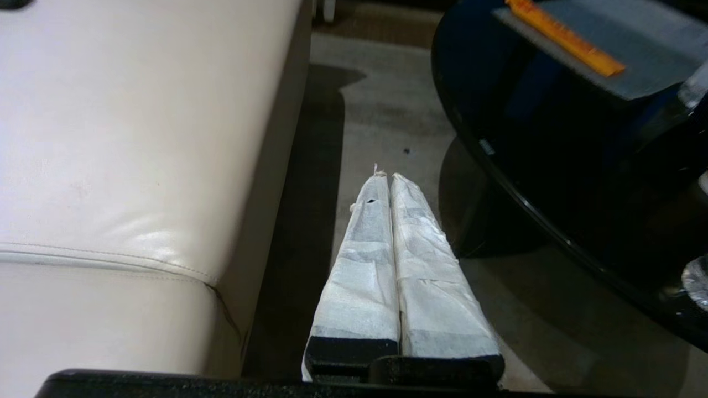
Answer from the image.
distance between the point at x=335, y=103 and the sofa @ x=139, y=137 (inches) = 32.1
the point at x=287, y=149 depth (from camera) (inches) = 27.0
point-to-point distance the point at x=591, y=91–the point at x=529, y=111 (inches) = 5.8
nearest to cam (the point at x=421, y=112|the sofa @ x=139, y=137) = sofa @ x=139, y=137
